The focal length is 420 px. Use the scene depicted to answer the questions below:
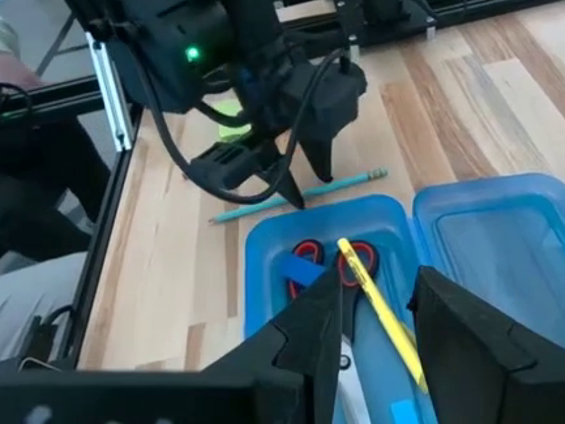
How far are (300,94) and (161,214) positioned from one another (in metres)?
0.235

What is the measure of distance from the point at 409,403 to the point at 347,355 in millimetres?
55

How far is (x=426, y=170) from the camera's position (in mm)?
416

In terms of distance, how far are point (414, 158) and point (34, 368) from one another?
37.8cm

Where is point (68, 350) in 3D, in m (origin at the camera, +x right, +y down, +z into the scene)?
(-0.185, 0.121, 0.394)

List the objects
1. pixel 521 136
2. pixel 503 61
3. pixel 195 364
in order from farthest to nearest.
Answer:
pixel 503 61, pixel 521 136, pixel 195 364

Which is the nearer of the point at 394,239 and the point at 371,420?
the point at 371,420

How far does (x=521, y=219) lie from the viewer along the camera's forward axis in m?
0.347

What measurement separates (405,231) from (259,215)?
15.3 centimetres

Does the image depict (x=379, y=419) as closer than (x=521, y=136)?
Yes

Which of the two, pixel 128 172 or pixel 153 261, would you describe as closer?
pixel 153 261

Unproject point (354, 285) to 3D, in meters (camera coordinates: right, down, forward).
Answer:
(0.060, 0.060, 0.343)

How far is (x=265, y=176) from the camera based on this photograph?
36.3 centimetres

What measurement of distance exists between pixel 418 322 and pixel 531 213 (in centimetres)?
31.8

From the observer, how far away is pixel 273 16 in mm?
321

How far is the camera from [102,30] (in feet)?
0.904

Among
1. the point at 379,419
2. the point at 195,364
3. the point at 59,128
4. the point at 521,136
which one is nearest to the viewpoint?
the point at 379,419

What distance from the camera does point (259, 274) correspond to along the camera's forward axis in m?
0.380

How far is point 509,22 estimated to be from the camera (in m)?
0.543

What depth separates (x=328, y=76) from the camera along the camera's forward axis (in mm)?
322

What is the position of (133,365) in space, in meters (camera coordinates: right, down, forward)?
(-0.121, 0.128, 0.367)

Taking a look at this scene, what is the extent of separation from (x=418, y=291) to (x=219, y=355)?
0.285m

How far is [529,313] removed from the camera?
0.296 metres
